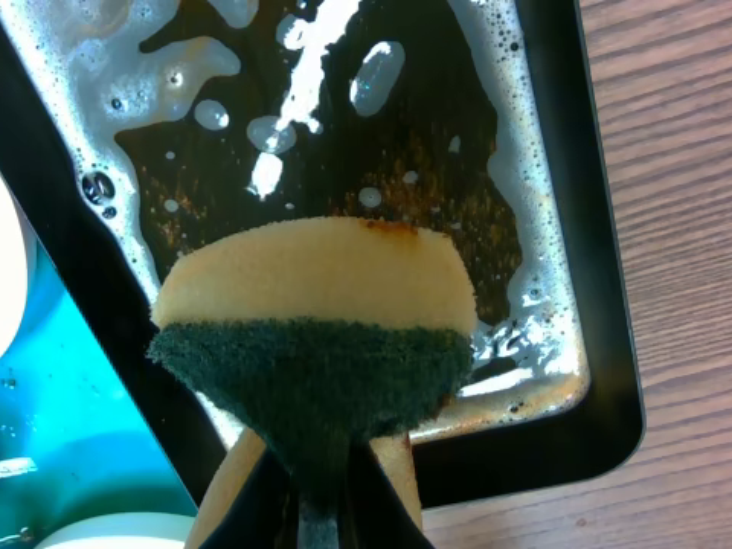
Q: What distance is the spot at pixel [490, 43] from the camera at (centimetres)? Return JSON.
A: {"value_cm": 17.2}
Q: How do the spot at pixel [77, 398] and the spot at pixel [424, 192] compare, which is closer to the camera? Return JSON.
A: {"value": "spot at pixel [424, 192]"}
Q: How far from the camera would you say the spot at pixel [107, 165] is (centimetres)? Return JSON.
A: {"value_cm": 18.8}
